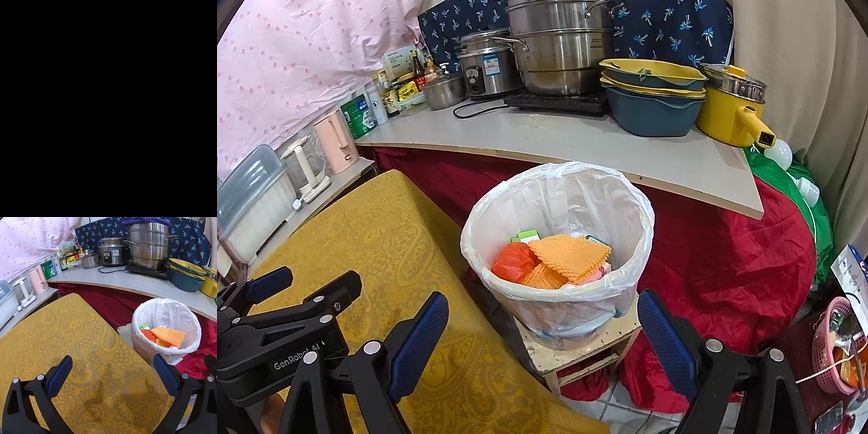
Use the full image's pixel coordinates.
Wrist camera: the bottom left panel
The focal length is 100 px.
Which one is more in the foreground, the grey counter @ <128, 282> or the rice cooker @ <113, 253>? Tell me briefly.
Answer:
The closer one is the grey counter.
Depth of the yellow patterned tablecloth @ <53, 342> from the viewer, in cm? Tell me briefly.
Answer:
The yellow patterned tablecloth @ <53, 342> sits about 31.4 cm away.
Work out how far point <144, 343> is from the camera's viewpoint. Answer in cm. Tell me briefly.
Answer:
27.4 cm or so.
